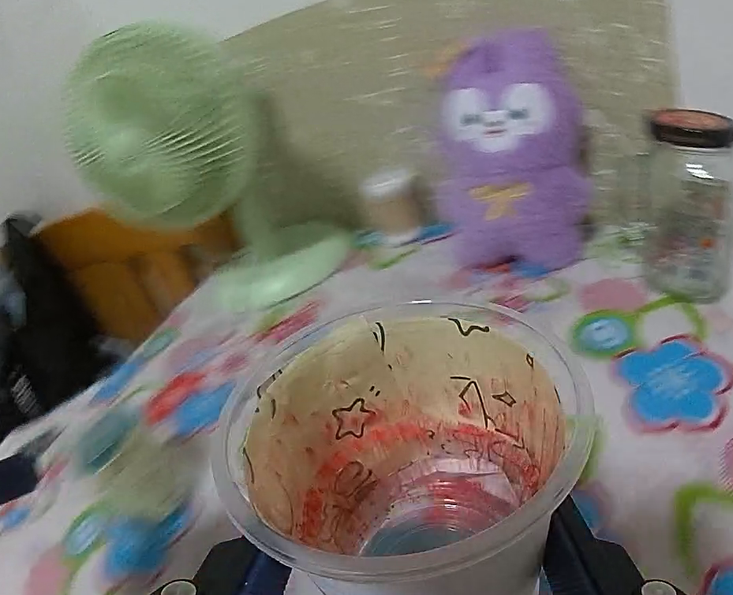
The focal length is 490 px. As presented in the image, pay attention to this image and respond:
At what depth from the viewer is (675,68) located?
34.4 centimetres

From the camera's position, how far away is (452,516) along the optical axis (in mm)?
123

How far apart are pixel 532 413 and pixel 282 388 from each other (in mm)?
58

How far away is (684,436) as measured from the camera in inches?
8.80

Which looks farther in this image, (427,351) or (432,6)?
(432,6)

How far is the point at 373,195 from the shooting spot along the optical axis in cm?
51.7

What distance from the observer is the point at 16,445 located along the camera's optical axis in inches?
23.33

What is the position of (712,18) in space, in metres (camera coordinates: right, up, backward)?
(0.291, 0.269, -0.299)

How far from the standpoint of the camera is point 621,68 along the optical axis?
371 mm

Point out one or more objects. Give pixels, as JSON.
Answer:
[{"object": "clear plastic cup", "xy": [406, 456]}]

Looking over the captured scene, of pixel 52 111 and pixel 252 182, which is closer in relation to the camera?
pixel 252 182

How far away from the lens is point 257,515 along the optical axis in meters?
0.081

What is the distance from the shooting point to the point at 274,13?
48.6 centimetres

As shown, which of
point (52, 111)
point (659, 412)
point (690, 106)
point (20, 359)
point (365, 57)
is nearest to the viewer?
point (659, 412)

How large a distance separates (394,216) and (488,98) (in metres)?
0.177

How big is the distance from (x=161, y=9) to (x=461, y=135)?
456 mm

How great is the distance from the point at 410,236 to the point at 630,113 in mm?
269

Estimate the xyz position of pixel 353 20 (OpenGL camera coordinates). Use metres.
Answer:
(-0.021, 0.299, -0.460)
